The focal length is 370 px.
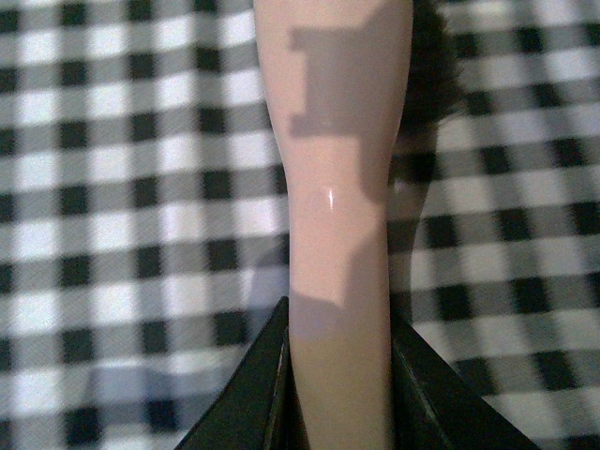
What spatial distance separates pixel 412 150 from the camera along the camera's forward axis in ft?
0.424

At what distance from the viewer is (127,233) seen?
0.122m

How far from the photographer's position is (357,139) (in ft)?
0.283

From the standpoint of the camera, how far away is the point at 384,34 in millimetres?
89

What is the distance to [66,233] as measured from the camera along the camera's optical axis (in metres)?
0.123

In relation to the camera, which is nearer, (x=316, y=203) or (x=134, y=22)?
(x=316, y=203)

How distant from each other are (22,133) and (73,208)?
35 millimetres

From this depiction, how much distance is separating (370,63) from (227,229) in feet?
0.218

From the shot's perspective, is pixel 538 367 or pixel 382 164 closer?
pixel 382 164

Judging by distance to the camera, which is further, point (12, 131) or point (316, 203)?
point (12, 131)

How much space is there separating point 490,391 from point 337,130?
92 millimetres

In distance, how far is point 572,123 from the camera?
0.131 m

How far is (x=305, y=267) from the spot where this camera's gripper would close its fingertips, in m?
0.023

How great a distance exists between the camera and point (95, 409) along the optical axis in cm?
11.2

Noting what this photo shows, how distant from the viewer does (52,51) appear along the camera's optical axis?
13.7cm

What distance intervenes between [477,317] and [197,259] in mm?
91

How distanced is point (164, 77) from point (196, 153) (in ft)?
0.107

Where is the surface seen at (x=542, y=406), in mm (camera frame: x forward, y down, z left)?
(112, 54, -73)

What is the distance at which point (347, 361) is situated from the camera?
0.076 meters

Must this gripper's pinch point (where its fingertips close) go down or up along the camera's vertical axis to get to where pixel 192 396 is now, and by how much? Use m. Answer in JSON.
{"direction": "down", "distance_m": 0.028}

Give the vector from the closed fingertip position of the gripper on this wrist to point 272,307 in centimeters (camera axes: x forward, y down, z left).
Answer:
(1.7, 0.2, 1.7)

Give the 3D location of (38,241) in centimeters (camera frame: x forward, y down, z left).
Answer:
(12.2, 0.4, 8.6)

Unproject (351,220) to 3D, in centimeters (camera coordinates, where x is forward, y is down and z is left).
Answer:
(8.3, -0.2, -1.1)

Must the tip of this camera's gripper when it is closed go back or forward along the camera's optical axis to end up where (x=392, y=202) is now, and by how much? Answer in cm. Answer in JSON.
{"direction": "forward", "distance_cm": 2.6}
